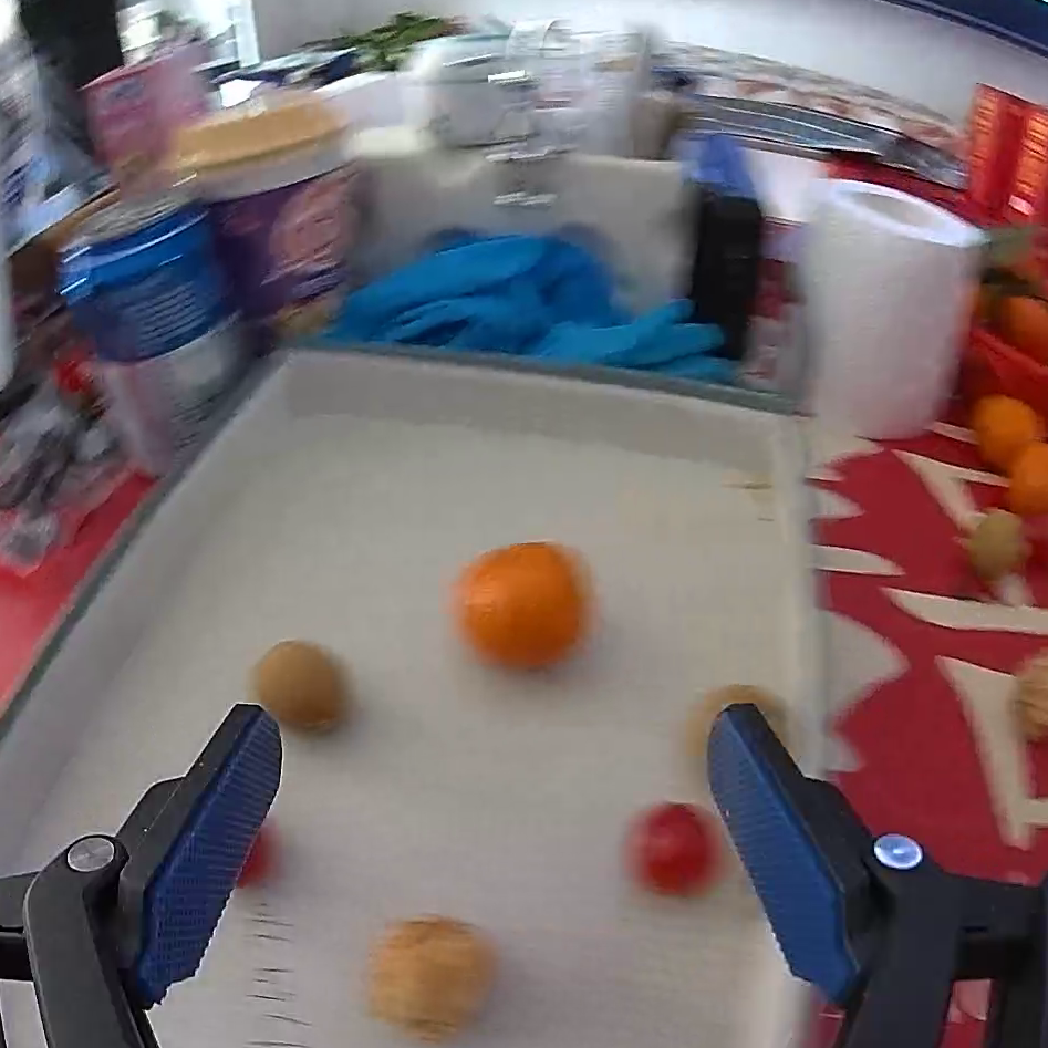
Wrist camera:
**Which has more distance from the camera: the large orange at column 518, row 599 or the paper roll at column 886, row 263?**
The paper roll.

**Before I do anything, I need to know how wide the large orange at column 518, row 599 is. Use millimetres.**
35 mm.

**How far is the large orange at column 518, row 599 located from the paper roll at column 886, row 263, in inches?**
7.7 in.

